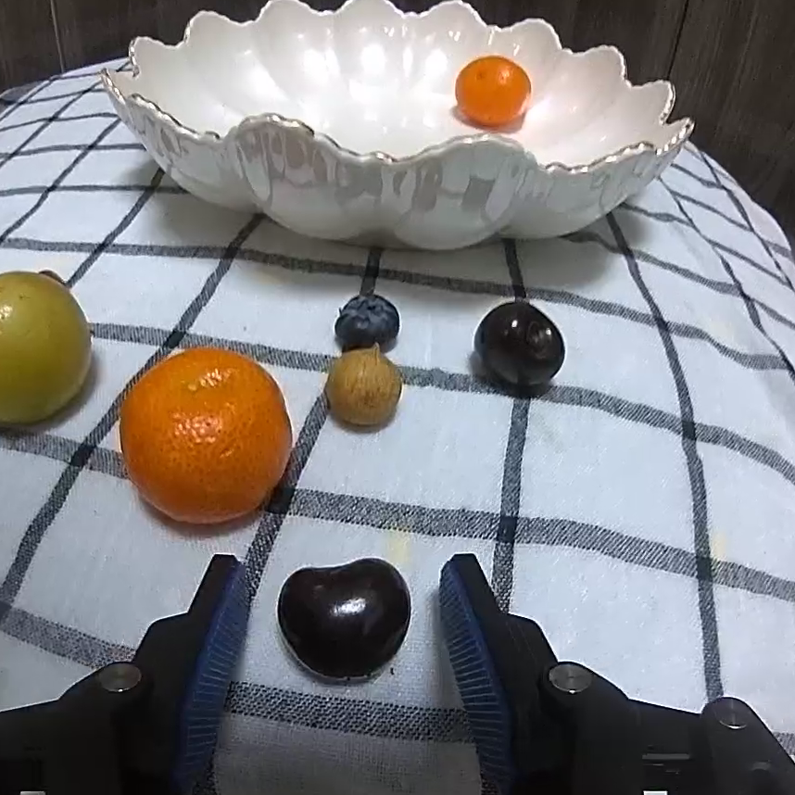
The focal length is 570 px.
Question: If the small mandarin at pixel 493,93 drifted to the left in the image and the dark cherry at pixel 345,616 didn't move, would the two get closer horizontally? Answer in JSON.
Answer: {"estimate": "yes"}

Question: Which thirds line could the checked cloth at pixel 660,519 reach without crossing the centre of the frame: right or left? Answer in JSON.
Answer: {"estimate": "right"}

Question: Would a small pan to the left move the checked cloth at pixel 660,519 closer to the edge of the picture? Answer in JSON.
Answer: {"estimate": "yes"}

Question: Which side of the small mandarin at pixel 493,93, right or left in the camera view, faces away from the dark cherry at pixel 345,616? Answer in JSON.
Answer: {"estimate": "right"}

